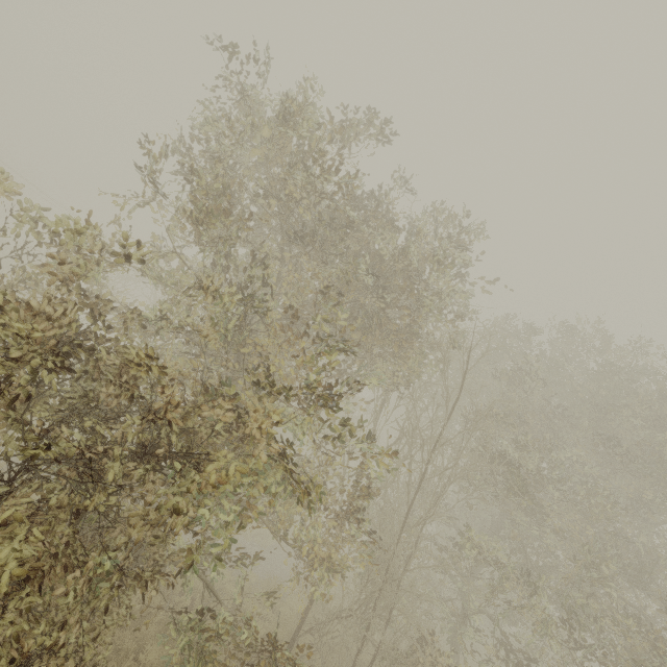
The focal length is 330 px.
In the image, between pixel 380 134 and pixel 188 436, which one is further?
pixel 380 134

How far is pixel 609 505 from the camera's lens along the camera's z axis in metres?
9.96

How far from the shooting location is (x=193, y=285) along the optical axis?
4.60 meters

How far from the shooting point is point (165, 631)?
292 inches

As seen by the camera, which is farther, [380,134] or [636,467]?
[636,467]

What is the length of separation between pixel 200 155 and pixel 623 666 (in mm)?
14707

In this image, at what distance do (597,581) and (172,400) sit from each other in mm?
13602

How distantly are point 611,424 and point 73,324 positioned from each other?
15.3 m

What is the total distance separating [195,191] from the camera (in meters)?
5.00

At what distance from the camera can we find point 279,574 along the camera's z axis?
15.3 m

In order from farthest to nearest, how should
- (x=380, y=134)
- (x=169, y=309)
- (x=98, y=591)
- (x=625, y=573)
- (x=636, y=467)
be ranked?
(x=625, y=573)
(x=636, y=467)
(x=380, y=134)
(x=169, y=309)
(x=98, y=591)

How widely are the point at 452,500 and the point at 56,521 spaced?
67.8ft

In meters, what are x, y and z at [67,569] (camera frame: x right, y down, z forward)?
(-3.00, 2.66, 3.76)

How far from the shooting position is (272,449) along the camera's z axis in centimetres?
356

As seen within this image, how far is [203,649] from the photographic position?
5359 millimetres

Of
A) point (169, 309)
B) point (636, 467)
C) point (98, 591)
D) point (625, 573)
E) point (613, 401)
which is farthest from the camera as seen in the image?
point (613, 401)

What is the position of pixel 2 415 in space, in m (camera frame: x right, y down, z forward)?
(-3.33, 0.82, 3.36)

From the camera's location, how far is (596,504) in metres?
10.6

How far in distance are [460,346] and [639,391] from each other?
27.7ft

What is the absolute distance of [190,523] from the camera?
421 cm

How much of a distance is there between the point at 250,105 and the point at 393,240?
13.1ft

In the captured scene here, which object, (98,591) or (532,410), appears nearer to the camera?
(98,591)

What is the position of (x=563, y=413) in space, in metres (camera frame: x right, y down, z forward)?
(8.20, 2.84, 11.90)
